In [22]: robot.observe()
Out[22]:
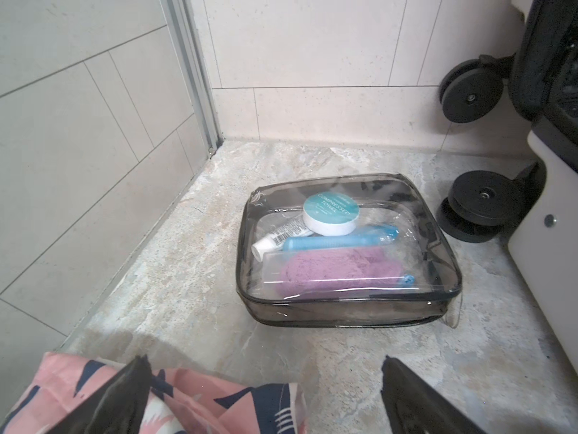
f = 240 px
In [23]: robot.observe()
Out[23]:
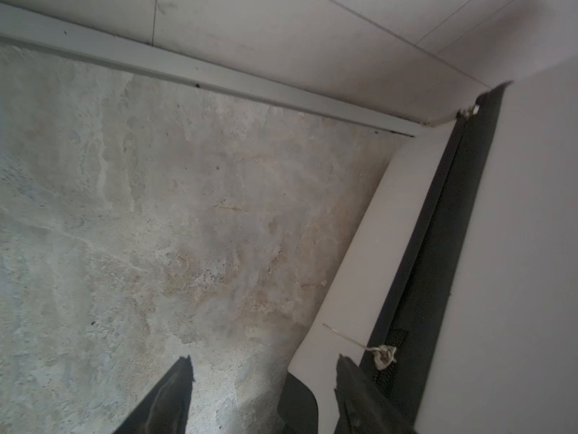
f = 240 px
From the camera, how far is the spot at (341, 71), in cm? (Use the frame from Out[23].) 27.3 centimeters
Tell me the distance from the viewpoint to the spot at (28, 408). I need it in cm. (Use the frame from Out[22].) 13.4 centimeters
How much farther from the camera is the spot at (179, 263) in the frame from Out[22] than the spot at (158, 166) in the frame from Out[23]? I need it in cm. 8.9 centimeters
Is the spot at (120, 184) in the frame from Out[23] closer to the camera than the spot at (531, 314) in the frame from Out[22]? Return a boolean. true
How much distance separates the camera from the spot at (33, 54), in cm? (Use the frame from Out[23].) 14.4 centimeters
